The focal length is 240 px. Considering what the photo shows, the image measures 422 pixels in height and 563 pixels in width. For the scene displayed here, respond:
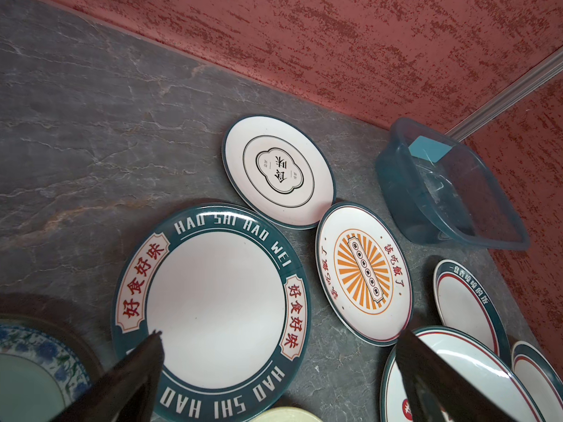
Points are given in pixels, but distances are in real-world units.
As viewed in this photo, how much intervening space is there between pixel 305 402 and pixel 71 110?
36.7 cm

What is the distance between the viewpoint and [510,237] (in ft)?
1.658

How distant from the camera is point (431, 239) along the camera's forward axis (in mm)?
419

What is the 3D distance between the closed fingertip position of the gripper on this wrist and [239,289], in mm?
159

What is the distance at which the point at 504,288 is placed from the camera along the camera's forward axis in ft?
1.780

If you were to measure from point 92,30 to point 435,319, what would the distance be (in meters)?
0.628

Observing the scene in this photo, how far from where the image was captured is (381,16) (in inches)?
15.93

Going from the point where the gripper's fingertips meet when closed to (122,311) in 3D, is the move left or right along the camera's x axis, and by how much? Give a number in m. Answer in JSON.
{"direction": "left", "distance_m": 0.120}

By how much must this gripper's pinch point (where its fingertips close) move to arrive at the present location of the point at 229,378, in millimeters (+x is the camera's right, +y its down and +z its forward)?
(-44, 85, 112)

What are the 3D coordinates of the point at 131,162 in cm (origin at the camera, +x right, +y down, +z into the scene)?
(-16.1, -4.9, 25.4)

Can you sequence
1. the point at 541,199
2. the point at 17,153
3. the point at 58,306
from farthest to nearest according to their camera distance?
the point at 541,199 → the point at 17,153 → the point at 58,306

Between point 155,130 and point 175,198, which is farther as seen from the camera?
point 155,130

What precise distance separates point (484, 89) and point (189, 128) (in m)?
0.723

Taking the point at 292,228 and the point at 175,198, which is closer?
the point at 175,198

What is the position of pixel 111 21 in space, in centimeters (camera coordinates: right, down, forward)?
(-24.9, -25.9, 34.3)

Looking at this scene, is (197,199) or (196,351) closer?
(196,351)

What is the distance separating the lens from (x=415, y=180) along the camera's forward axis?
0.383 metres

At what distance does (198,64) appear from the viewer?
376 mm

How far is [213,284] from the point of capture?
0.235m

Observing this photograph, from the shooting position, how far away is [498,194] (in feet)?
1.840

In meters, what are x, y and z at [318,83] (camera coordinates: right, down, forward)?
(0.078, -0.250, 0.498)

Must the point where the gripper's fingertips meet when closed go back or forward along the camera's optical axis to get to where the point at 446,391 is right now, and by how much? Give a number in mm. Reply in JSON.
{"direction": "back", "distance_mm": 26}

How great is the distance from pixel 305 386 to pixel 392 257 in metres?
0.228

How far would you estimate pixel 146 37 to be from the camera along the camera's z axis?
350 mm

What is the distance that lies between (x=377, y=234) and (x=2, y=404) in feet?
1.358

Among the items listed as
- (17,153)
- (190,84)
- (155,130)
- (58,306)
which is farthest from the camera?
(190,84)
